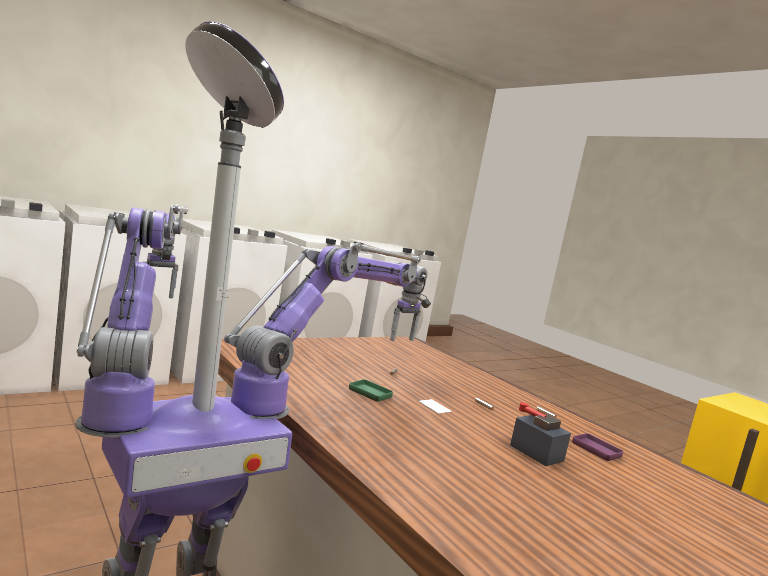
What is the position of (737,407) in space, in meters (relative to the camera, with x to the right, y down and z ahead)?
(1.649, 0.557, 2.509)

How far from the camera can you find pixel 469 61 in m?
5.518

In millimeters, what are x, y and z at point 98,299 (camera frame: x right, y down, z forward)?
(-1774, 71, 3342)

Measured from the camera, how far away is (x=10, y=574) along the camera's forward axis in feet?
6.165

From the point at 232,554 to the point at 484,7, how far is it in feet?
12.962

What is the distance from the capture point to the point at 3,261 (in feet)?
9.880

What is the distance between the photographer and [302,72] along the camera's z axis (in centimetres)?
496.6

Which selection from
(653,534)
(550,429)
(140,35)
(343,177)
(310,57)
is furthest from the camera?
(343,177)

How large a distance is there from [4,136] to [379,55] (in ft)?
10.944

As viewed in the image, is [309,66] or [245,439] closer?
[245,439]

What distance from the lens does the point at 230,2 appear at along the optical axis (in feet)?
14.620

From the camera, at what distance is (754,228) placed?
6659mm

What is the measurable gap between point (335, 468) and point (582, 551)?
582mm

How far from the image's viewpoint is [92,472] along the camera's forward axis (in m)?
2.560

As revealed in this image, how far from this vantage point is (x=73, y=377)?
11.044ft

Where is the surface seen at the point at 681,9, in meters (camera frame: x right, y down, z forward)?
(1.934, -1.810, 3.496)

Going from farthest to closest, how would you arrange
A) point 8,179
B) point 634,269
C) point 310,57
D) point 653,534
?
point 634,269, point 310,57, point 8,179, point 653,534

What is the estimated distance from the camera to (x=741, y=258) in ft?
22.163

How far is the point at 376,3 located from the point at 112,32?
2040mm

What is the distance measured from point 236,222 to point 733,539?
14.468ft

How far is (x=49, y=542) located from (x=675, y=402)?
5.643m

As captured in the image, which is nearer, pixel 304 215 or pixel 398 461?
pixel 398 461

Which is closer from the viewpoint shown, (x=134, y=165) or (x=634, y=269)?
(x=134, y=165)
